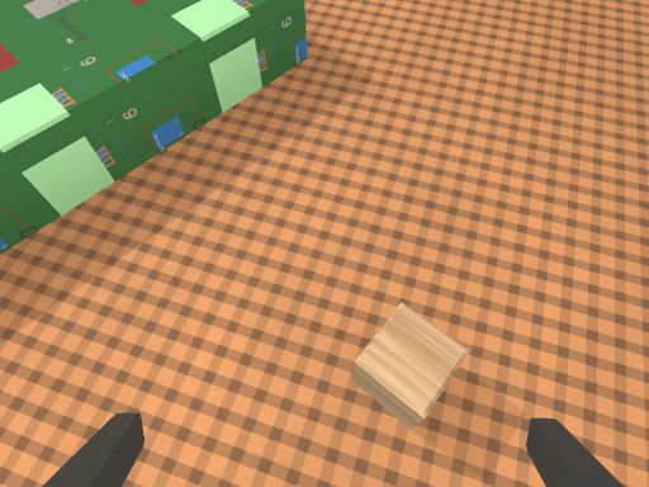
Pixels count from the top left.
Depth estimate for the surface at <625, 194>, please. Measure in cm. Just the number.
15.9

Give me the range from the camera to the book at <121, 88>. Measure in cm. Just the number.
14.2

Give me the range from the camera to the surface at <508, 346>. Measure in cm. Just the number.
13.1

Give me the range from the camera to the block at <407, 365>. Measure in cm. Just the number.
10.8

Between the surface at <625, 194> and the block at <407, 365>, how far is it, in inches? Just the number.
4.5

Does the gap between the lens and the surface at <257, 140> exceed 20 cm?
No

